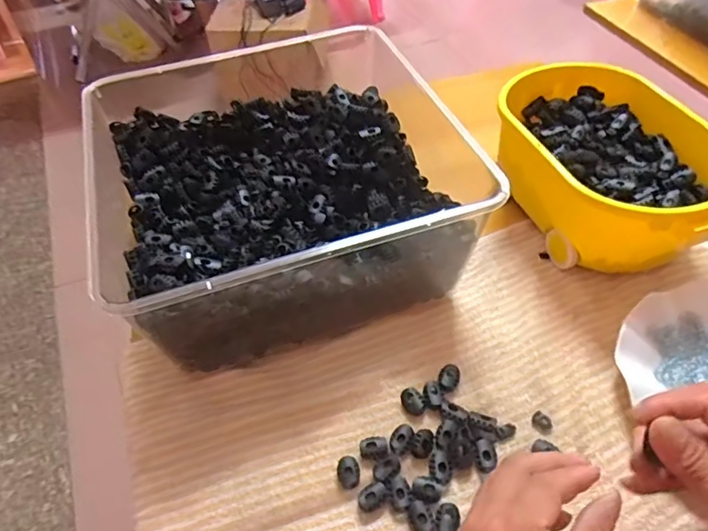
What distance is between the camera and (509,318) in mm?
489

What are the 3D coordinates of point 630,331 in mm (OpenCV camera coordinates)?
(231, 55, 451)

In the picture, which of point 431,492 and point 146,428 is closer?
point 431,492

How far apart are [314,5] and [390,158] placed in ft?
4.030

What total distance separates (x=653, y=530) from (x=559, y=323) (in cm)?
17.3

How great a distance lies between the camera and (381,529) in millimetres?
382

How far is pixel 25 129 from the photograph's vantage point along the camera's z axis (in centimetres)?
173.9

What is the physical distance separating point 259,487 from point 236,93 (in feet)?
4.537

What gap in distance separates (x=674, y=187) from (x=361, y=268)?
1.030 ft

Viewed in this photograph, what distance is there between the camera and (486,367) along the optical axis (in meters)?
0.459

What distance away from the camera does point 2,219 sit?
1.356 meters

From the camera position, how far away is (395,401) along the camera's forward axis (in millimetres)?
444

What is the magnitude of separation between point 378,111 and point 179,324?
0.303 metres

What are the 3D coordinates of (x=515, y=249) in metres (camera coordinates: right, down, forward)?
(0.162, -0.016, 0.541)

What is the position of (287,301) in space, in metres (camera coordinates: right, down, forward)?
(-0.050, 0.027, 0.403)

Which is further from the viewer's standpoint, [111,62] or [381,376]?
[111,62]

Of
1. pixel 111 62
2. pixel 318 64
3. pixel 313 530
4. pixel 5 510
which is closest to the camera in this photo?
pixel 313 530

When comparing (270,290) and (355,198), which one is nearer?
(270,290)

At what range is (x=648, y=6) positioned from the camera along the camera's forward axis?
87.7 centimetres

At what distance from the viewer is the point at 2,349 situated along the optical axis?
1094 millimetres

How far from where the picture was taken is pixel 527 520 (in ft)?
0.937

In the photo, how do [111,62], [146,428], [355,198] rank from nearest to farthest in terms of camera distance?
[146,428], [355,198], [111,62]

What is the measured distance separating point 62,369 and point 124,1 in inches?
47.36
